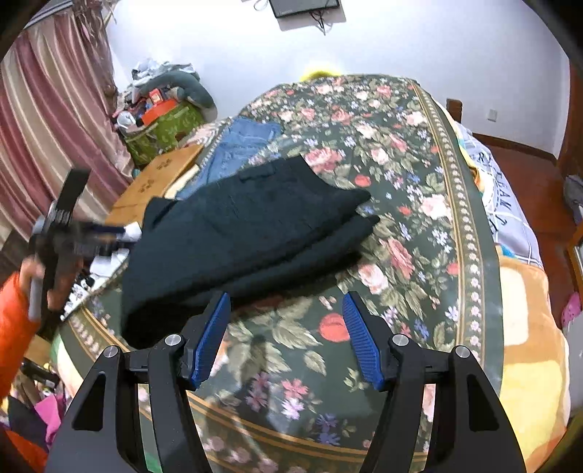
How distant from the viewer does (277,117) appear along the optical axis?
653 millimetres

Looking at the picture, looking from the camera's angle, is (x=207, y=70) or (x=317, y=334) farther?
(x=207, y=70)

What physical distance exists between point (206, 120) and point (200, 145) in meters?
1.092

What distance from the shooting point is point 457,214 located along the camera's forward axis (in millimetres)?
275

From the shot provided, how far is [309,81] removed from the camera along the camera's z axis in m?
0.709

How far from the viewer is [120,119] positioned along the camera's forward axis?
130.1 cm

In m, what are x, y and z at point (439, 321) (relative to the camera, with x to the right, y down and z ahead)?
(0.177, 0.092, 0.202)

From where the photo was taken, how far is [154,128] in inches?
49.95

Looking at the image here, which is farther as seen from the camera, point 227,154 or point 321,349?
point 227,154

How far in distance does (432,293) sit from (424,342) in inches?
3.22

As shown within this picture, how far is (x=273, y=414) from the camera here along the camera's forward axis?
10.8 centimetres

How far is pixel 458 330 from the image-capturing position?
0.610 feet

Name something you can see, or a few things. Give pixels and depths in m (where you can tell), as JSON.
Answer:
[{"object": "floral bedspread", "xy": [401, 153], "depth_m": 0.364}, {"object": "orange sleeve", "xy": [15, 317]}, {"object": "orange blanket", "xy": [528, 328]}, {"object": "green bag", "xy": [164, 127], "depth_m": 1.277}, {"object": "black pants", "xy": [248, 233]}, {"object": "brown board", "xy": [160, 175], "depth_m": 0.759}]

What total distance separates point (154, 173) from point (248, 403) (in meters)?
0.938

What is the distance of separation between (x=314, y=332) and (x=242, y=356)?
0.054 metres

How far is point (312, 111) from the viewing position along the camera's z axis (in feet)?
2.042

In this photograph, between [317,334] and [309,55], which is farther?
[309,55]

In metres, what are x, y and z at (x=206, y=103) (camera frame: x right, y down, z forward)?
(-0.619, -1.083, 1.452)
